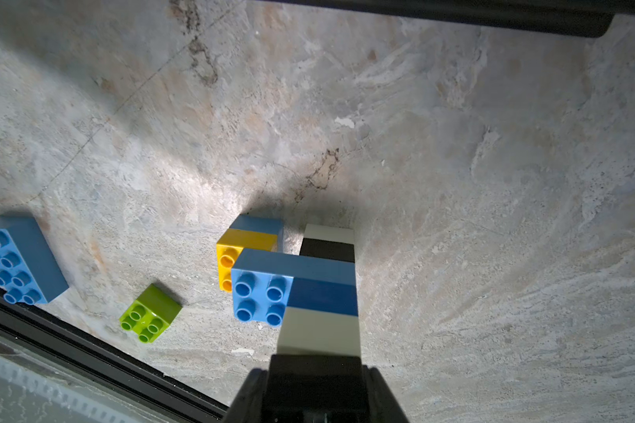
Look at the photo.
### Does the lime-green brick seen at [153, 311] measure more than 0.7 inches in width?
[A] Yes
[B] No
[A] Yes

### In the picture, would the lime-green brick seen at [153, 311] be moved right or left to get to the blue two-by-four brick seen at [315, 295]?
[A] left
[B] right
[B] right

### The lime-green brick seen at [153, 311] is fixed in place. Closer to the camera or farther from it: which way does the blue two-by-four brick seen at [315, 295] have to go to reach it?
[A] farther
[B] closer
[A] farther

